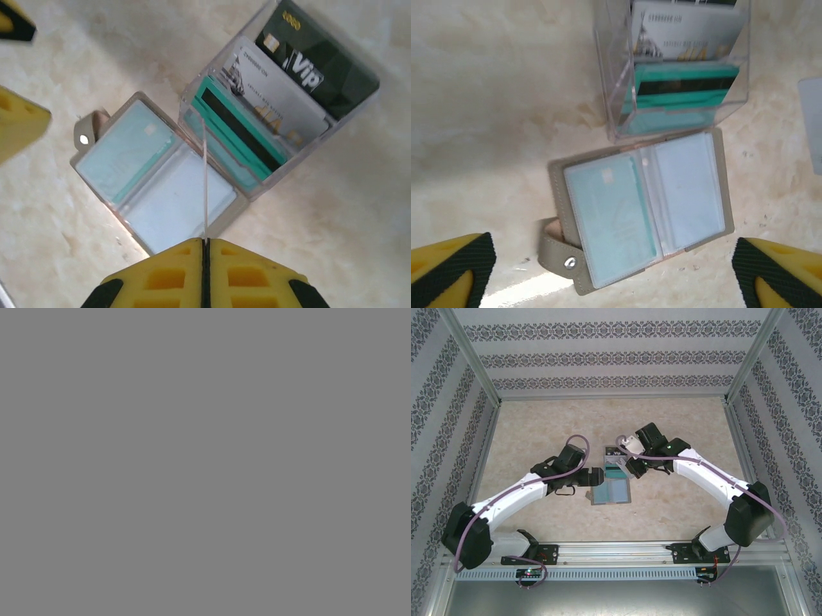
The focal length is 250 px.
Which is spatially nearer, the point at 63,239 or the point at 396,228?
the point at 396,228

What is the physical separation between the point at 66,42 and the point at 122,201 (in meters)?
0.190

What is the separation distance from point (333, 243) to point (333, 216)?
23 mm

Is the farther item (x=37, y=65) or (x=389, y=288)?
(x=37, y=65)

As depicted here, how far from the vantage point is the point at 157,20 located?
0.868 feet

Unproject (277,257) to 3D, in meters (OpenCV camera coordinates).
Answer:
(0.064, 0.090, 0.224)

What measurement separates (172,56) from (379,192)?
0.232 m

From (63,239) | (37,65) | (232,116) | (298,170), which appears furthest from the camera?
(37,65)

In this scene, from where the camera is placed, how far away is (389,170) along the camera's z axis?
0.217 metres

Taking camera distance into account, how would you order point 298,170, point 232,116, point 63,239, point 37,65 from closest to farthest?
1. point 232,116
2. point 298,170
3. point 63,239
4. point 37,65

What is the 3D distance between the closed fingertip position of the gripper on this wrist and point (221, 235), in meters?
0.145

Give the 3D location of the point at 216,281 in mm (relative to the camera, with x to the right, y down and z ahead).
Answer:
(3, 31, 63)

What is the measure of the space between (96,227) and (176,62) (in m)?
0.185

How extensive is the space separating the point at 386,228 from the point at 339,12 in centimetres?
20.1

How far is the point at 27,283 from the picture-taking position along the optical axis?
0.255m

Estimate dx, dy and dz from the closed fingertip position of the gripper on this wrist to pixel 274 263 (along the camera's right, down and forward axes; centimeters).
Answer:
(1.9, -0.5, -2.2)

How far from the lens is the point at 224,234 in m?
0.232

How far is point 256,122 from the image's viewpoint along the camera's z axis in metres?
0.191

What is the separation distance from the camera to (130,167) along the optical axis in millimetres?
243

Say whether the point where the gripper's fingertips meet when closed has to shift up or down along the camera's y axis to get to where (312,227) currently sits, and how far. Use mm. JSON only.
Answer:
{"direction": "down", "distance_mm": 27}

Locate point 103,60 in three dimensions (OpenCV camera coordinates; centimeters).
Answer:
(-10.9, -10.3, 26.9)

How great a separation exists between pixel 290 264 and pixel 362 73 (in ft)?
0.534

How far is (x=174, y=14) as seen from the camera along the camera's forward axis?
0.262m

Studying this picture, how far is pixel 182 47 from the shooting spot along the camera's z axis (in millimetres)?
257

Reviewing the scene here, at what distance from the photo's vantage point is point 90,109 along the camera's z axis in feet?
0.872

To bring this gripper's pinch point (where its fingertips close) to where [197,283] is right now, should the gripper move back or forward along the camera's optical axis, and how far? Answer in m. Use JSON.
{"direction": "back", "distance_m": 0.031}

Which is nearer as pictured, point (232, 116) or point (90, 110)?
point (232, 116)
